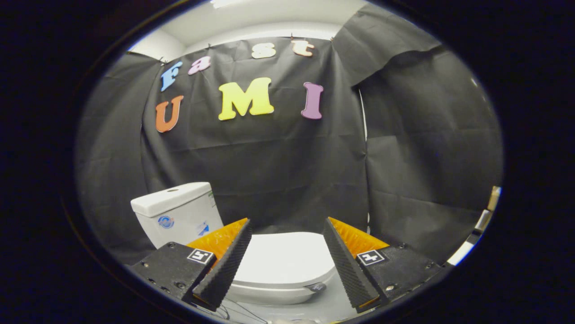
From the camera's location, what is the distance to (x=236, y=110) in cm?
89.6

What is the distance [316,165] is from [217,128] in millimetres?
800

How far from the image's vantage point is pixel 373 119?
0.79m

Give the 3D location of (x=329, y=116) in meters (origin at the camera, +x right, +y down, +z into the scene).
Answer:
(0.281, -0.399, 0.986)

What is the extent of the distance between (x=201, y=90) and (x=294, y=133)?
868 mm

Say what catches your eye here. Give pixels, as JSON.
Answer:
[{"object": "bowl", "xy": [269, 294]}]

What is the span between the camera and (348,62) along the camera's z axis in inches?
30.80

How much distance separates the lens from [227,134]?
93.0 centimetres

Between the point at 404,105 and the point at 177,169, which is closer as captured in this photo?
the point at 404,105

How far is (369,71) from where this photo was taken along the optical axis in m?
0.64

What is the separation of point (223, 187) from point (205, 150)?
349mm

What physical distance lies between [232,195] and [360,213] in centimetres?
99.7

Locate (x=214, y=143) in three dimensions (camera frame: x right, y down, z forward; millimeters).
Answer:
(-551, -165, 929)

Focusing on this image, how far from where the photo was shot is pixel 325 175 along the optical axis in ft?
3.52

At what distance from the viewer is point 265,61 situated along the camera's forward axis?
857 millimetres

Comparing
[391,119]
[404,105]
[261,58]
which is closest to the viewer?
[404,105]

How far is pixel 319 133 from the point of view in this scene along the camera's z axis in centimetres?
102.2
